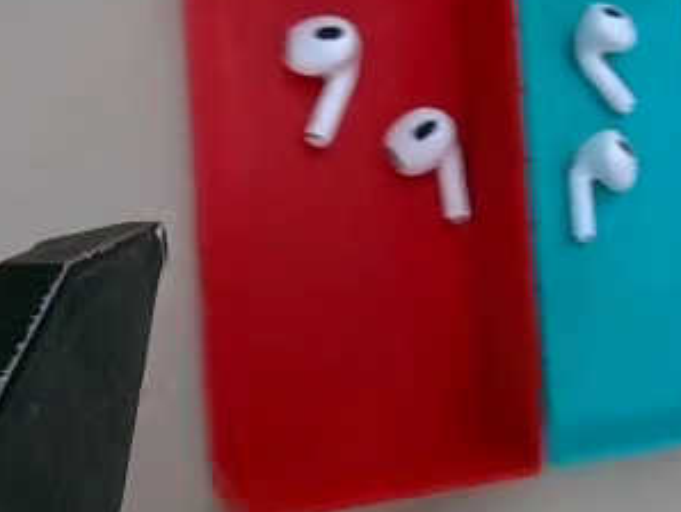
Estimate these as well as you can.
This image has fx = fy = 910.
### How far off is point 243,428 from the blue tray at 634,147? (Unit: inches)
My estimate is 5.3 inches.

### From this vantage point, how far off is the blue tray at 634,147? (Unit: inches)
Close to 10.0 inches.

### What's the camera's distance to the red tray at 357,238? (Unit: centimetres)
The depth is 23.1 centimetres.

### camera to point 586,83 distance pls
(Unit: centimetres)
The depth is 25.1 centimetres.

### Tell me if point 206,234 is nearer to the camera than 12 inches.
yes

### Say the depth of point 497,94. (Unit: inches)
About 8.7 inches from the camera.

